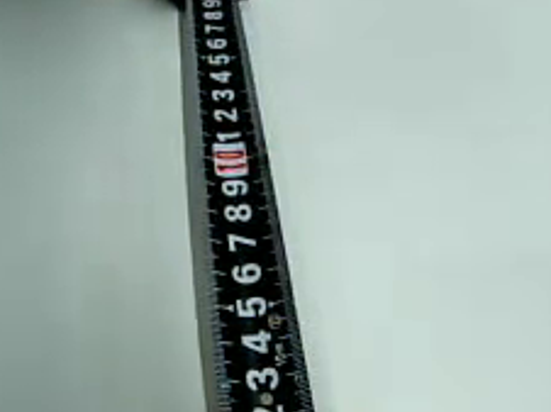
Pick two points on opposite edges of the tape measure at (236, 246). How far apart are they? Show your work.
True size ≈ 2.5 cm
Edges: (196, 254), (280, 239)
Size in pixels = √((280 - 196)² + (254 - 239)²) = 85 px
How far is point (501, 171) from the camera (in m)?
0.17
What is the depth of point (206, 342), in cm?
13.8
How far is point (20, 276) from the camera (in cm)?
15.4
